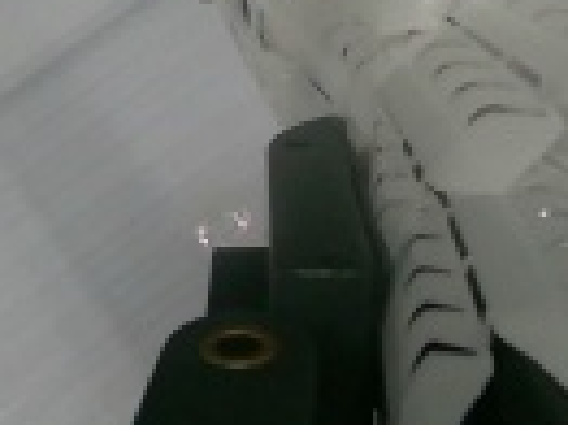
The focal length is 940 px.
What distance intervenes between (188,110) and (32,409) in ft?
0.275

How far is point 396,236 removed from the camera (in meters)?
0.091

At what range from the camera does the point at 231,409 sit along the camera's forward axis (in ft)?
0.222

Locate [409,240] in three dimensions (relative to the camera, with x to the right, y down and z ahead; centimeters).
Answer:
(1.2, 0.3, 8.9)

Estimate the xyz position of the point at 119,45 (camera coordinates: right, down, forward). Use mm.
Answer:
(-45, -46, 258)

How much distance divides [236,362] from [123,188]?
17.1 cm

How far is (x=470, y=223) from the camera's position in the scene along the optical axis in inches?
3.51

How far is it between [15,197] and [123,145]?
31 mm

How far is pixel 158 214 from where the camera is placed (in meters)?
0.235

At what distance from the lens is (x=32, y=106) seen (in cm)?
25.4

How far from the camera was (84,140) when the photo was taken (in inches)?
9.74

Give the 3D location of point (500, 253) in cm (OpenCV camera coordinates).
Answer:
(1.9, 0.4, 8.5)

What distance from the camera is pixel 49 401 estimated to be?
22.0 centimetres

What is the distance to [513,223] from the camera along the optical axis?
3.46 inches

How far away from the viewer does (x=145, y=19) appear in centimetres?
26.0
